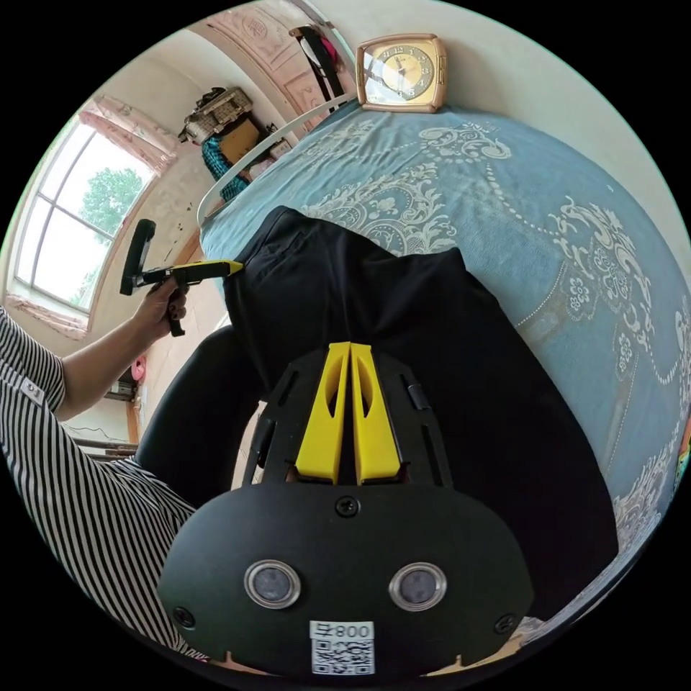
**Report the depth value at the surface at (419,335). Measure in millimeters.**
198 mm

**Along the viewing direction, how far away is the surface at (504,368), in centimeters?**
16.0 cm

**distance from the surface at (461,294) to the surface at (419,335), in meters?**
0.060 m

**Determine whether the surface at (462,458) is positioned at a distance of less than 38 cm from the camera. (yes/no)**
yes

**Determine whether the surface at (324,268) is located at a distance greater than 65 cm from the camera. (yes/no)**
no

